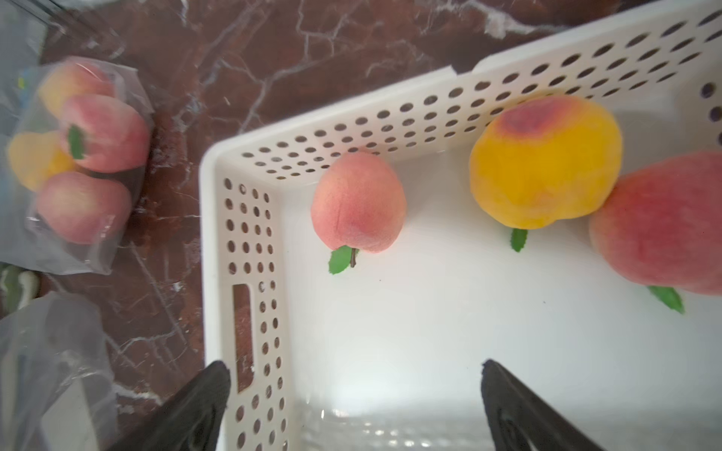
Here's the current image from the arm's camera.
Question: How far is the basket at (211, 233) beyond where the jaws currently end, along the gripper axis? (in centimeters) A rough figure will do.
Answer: 9

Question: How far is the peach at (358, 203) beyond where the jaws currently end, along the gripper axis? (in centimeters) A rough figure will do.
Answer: 9

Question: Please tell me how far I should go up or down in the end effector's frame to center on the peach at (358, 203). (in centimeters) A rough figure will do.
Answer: 3 up

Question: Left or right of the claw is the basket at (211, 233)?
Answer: left

